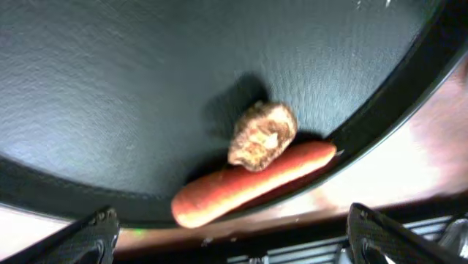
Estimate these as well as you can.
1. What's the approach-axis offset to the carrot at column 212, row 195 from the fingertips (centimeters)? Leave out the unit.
6.7
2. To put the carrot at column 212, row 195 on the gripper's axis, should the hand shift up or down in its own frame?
down
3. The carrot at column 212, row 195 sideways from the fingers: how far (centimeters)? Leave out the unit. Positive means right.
-1.6
